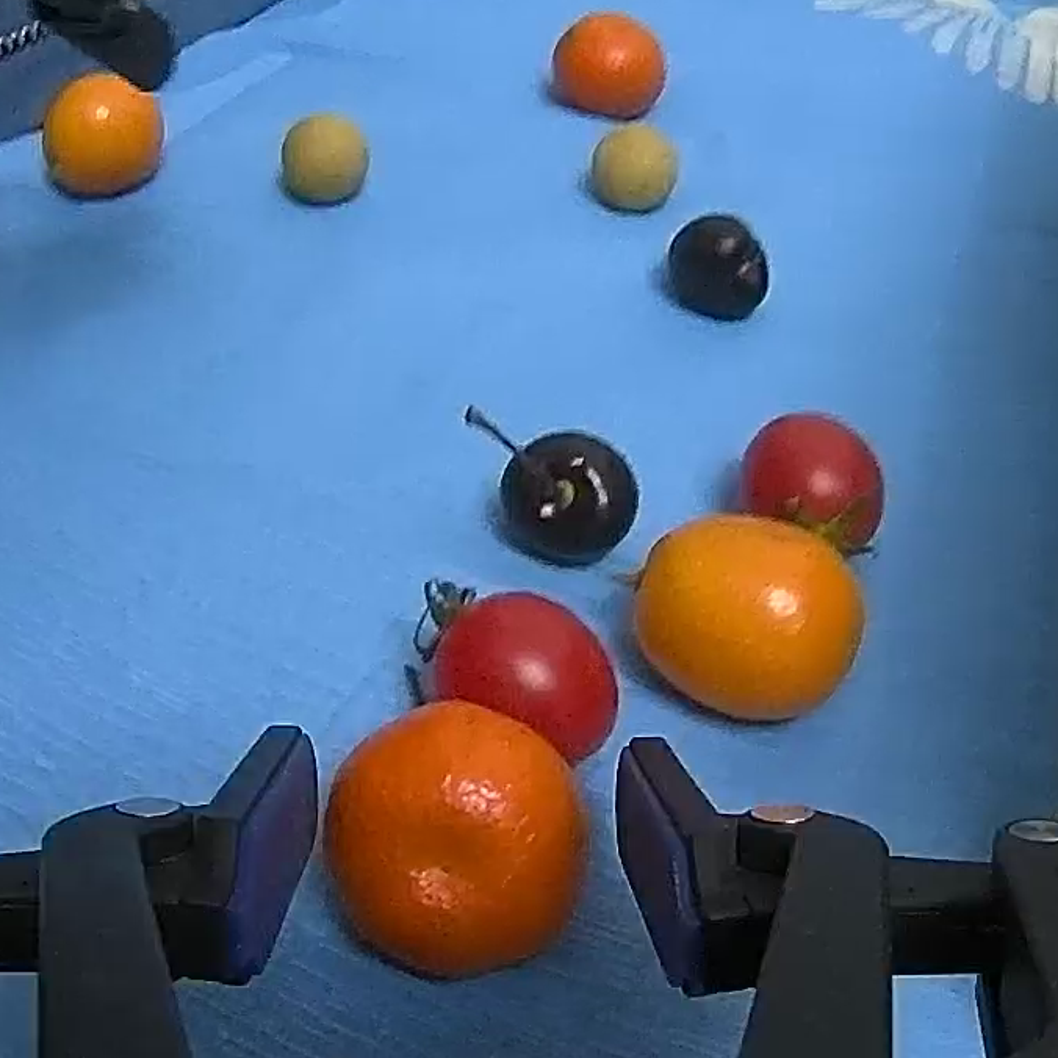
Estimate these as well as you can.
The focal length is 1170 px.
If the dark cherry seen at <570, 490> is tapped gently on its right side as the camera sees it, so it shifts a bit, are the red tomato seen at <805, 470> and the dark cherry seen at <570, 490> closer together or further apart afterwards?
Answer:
further apart
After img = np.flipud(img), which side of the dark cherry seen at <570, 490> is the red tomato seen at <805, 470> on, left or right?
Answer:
right
